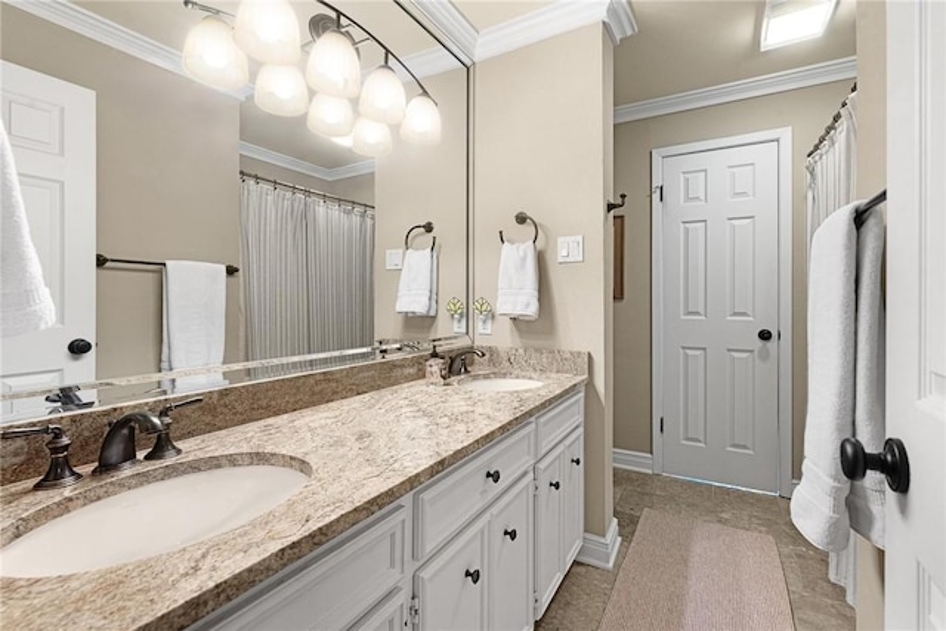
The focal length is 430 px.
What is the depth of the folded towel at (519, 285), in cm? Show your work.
Endpoints: (518, 242), (518, 318)
Actual size ≈ 35.7 cm
Size in pixels = 318 - 242 = 76 px
Depth = focal length × actual size / size in pixels = 430 × 35.7 / 76 = 202.0 cm
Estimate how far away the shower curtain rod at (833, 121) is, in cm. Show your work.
Endpoints: (857, 84), (809, 157)
Actual size ≈ 39.9 cm
Size in pixels = √((857 - 809)² + (157 - 84)²) = 87 px
Depth = focal length × actual size / size in pixels = 430 × 39.9 / 87 = 197.2 cm
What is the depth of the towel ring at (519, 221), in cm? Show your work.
Endpoints: (498, 232), (538, 232)
Actual size ≈ 19.6 cm
Size in pixels = 538 - 498 = 40 px
Depth = focal length × actual size / size in pixels = 430 × 19.6 / 40 = 210.7 cm
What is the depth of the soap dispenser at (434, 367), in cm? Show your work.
Endpoints: (434, 345), (435, 384)
Actual size ≈ 16.5 cm
Size in pixels = √((435 - 434)² + (384 - 345)²) = 39 px
Depth = focal length × actual size / size in pixels = 430 × 16.5 / 39 = 181.9 cm
